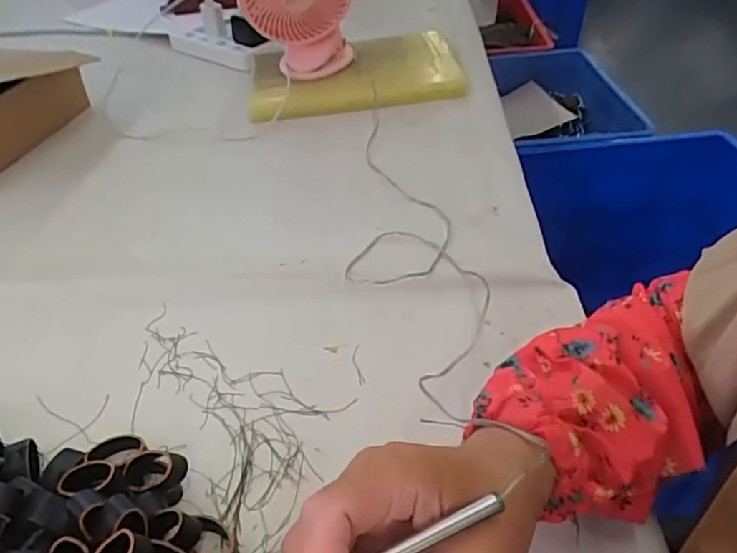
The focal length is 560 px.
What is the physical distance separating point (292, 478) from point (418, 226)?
0.27 metres

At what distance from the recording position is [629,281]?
53.69 inches

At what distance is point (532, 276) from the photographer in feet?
1.66

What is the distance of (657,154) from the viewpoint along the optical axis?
1.25m

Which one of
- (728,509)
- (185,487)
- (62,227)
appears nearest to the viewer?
(728,509)

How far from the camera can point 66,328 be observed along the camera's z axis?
1.589 ft

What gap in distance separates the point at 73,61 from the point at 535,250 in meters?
0.65

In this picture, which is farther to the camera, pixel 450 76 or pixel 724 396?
pixel 450 76

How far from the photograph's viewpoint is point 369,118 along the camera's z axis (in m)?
0.71

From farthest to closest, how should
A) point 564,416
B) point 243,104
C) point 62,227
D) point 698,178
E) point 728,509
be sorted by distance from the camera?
point 698,178 > point 243,104 > point 62,227 > point 564,416 > point 728,509

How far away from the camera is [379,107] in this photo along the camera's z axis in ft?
2.45

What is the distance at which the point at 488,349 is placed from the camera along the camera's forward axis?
1.509 ft

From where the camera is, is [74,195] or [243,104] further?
[243,104]

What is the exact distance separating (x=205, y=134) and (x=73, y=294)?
1.010 feet

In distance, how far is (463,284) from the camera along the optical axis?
0.49 m

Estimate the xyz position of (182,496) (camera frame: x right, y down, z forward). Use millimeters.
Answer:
(-123, 145, 366)

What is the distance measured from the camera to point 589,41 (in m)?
2.24

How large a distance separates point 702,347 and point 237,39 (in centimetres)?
73.0

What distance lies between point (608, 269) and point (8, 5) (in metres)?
1.43

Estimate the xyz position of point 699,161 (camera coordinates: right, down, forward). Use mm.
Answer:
(739, -258, 1309)

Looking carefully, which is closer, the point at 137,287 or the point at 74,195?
the point at 137,287

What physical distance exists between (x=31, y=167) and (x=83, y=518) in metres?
0.53

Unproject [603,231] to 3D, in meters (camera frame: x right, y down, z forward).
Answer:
(0.513, -0.100, 1.270)
